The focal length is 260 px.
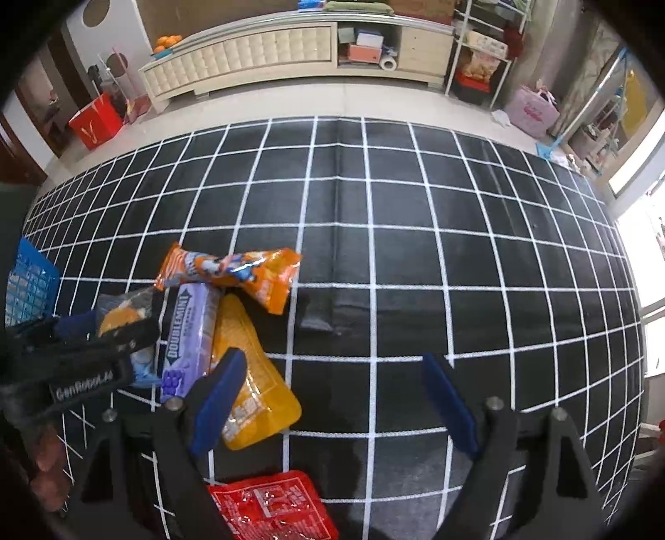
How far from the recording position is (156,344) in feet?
0.496

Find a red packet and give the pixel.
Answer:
(270, 506)

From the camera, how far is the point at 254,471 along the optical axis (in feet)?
0.398

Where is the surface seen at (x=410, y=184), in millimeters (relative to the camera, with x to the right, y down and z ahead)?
(65, -83, 198)

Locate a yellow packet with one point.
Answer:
(253, 374)

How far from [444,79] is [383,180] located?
1.395 m

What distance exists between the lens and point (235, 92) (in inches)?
41.11

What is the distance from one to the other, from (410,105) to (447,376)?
127.2 cm

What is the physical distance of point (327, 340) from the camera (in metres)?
0.153

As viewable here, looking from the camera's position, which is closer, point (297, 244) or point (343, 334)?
point (343, 334)

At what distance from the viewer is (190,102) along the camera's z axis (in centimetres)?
105.8

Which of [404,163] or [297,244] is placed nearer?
[297,244]

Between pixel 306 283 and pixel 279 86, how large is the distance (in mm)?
1384

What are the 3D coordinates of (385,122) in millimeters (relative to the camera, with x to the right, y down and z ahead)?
(55, -173, 232)

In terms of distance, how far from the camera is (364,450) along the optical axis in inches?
5.01

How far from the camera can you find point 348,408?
0.137 m

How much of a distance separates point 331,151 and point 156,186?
0.623 ft

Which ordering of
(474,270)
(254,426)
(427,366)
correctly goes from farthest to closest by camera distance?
(474,270) > (254,426) > (427,366)

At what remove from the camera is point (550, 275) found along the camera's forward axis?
0.540ft
